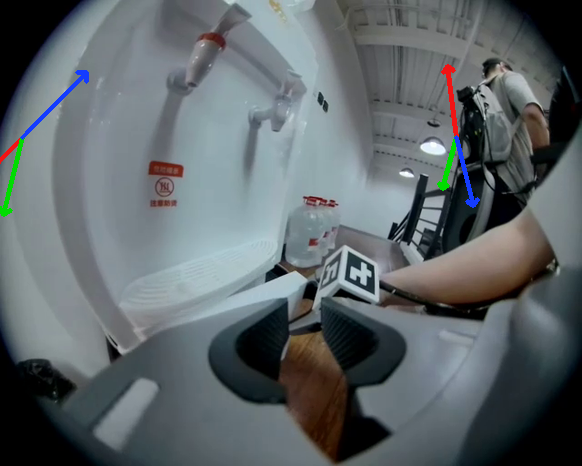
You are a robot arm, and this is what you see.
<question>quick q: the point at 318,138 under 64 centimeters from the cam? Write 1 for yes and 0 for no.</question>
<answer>0</answer>
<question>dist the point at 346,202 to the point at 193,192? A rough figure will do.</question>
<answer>250 centimeters</answer>
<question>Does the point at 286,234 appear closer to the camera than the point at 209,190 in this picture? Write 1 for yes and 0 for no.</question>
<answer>0</answer>
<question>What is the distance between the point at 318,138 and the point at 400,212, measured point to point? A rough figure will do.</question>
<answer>395 centimeters</answer>
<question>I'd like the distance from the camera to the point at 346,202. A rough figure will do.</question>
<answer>235 centimeters</answer>
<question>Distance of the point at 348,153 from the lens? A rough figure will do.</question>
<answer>175 centimeters</answer>
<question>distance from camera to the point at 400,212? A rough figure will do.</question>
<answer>354 centimeters</answer>
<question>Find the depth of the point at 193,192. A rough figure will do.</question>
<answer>13 centimeters</answer>
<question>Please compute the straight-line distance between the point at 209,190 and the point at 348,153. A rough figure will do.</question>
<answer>213 centimeters</answer>
